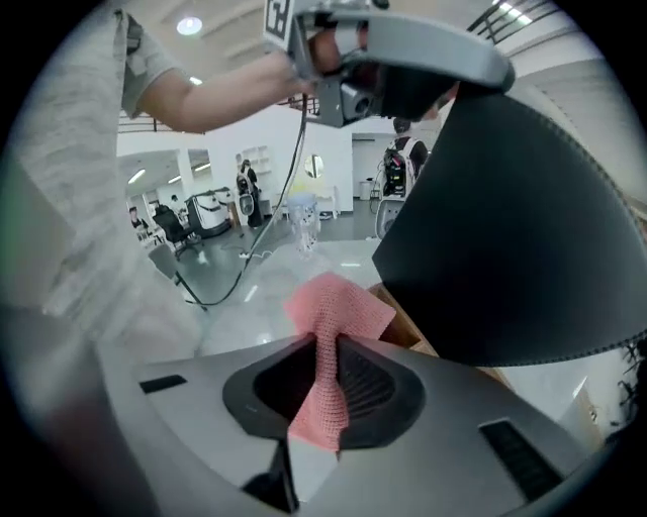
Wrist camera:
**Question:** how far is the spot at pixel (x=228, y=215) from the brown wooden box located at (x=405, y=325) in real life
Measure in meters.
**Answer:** 4.30 m

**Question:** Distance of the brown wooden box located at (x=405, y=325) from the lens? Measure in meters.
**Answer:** 0.15 m

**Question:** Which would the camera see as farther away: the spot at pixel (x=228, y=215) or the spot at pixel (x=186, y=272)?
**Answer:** the spot at pixel (x=228, y=215)

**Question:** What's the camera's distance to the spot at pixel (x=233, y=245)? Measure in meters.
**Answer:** 2.55 m

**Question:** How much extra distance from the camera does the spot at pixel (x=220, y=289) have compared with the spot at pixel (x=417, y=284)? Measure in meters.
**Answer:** 1.46 m

